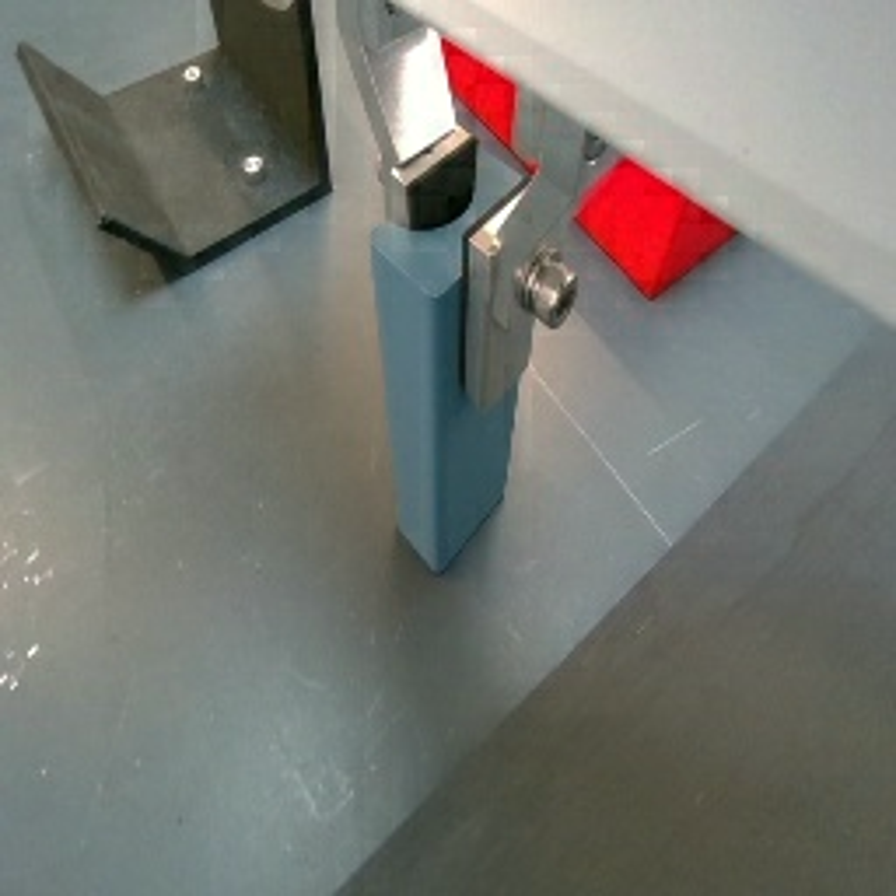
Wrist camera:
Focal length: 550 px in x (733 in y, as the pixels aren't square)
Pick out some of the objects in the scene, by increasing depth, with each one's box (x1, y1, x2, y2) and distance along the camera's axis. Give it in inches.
- red block: [444, 42, 735, 301]; 9.6 in
- black metal bracket: [18, 0, 332, 270]; 11.0 in

